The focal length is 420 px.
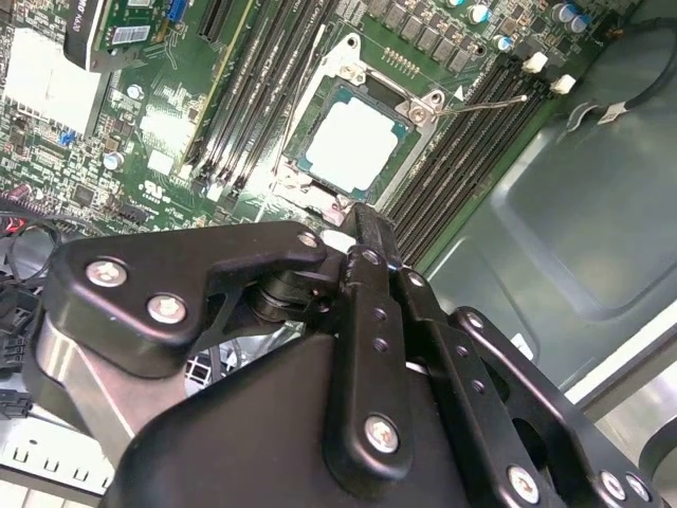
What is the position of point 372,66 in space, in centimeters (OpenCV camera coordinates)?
(2.0, -10.3, 23.1)

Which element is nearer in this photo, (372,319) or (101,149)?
(372,319)

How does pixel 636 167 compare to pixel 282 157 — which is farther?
pixel 282 157

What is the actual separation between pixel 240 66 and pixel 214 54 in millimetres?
16

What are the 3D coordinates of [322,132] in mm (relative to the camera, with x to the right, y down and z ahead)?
(-9, -68, 240)

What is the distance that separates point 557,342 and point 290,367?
0.449 feet

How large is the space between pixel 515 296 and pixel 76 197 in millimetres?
270

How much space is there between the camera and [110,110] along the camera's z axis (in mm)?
243

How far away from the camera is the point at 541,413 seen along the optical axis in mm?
98

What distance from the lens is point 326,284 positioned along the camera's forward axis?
11.3 centimetres

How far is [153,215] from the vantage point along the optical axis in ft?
0.904

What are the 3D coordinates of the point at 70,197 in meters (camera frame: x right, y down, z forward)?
(-0.173, -0.035, 0.269)

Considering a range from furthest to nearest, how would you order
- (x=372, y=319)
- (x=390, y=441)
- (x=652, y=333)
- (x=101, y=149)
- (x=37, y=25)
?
(x=101, y=149)
(x=37, y=25)
(x=652, y=333)
(x=372, y=319)
(x=390, y=441)

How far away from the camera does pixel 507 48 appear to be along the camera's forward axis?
222mm

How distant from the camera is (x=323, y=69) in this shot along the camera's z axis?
0.231m

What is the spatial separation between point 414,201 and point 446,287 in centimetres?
5.9

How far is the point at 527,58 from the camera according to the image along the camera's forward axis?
0.218m

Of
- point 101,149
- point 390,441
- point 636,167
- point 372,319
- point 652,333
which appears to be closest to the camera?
point 390,441

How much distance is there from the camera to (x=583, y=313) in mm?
165

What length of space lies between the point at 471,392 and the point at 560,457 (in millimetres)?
28

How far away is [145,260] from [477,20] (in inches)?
8.31

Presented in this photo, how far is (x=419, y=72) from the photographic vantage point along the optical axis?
23.3 centimetres

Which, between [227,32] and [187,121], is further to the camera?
[187,121]
